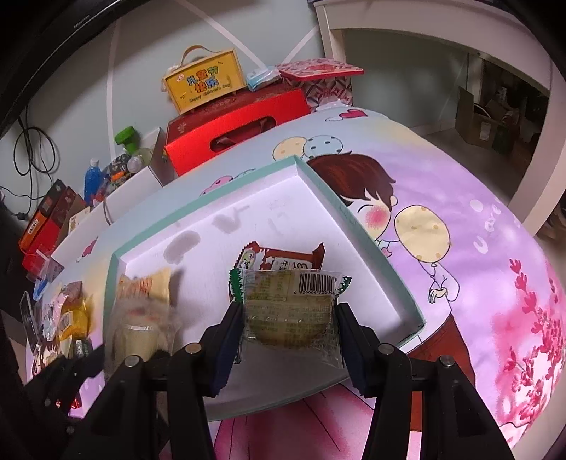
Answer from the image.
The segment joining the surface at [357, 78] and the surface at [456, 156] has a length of 74.9 cm.
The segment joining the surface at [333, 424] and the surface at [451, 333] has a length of 11.2 cm.
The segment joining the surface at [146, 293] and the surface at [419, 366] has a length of 22.4 cm.
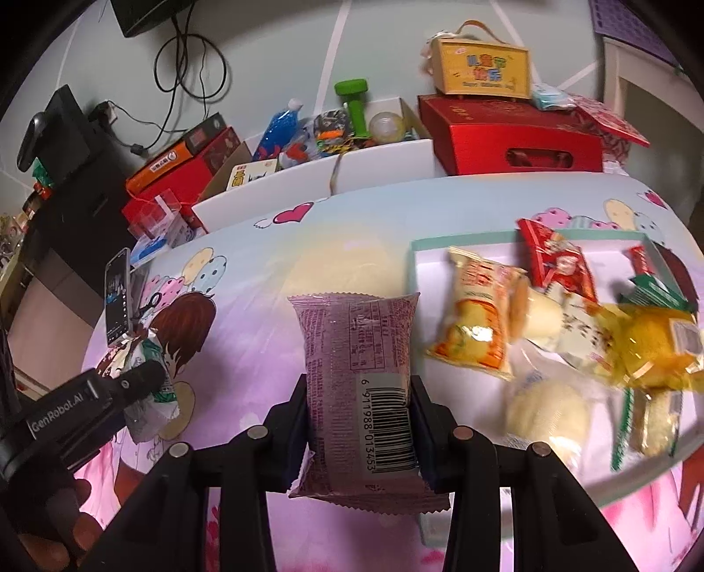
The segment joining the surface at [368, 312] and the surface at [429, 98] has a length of 56.5 cm.
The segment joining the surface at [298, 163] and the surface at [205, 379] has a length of 43.7 cm.
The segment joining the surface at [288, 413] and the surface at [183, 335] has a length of 25.6 cm.
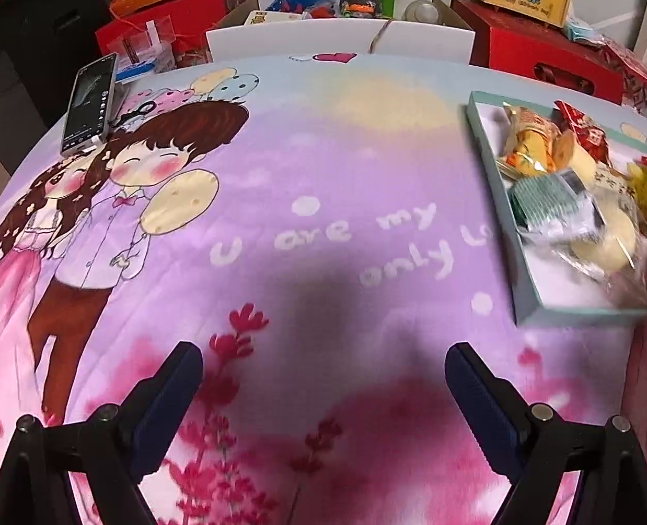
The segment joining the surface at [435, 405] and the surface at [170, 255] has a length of 18.8 cm.
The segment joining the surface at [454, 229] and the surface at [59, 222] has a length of 34.4 cm.
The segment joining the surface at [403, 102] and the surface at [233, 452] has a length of 32.5 cm.
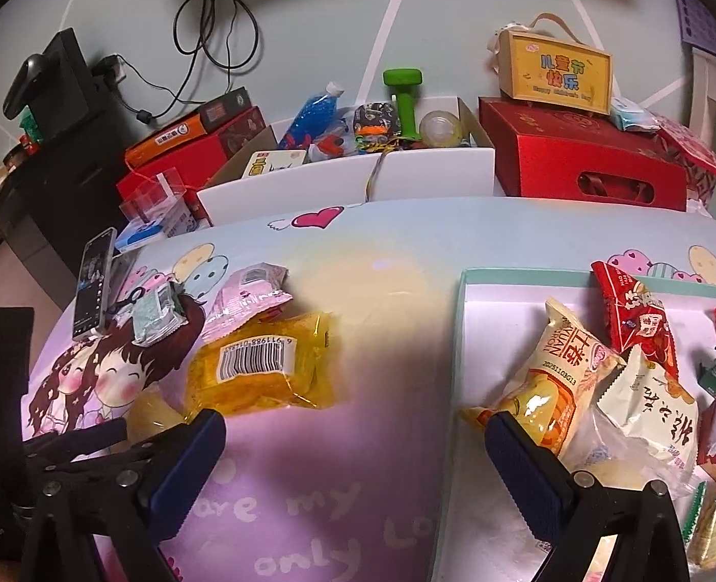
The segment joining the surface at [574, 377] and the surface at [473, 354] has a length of 7.3 cm.
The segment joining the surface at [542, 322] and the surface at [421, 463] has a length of 12.6 cm.
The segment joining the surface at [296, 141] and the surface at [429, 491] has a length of 58.1 cm.
